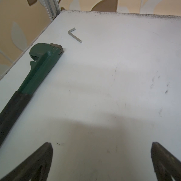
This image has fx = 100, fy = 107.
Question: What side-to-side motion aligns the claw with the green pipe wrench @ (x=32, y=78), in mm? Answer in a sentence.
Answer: The lateral shift required before the jaws line up with the green pipe wrench @ (x=32, y=78) is 123 millimetres to the left.

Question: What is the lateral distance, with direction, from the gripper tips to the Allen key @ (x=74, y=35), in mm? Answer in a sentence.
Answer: Centering the tool tip on the Allen key @ (x=74, y=35) calls for a sideways translation of 74 millimetres to the left.

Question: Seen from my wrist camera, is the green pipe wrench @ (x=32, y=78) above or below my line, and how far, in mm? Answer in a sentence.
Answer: In the eye-in-hand camera, the up/down gap between the gripper's aim and the green pipe wrench @ (x=32, y=78) is 24 millimetres up.

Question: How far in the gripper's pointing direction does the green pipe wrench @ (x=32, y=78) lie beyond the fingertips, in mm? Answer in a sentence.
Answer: The approach depth from the fingertips to the green pipe wrench @ (x=32, y=78) is about 106 millimetres.

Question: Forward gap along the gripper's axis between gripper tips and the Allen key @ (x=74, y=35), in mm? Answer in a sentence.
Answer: The remaining forward travel before the fingers are even with the Allen key @ (x=74, y=35) is 248 millimetres.

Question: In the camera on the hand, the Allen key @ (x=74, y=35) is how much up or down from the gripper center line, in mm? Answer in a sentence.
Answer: In the eye-in-hand camera, the up/down gap between the gripper's aim and the Allen key @ (x=74, y=35) is 89 millimetres up.

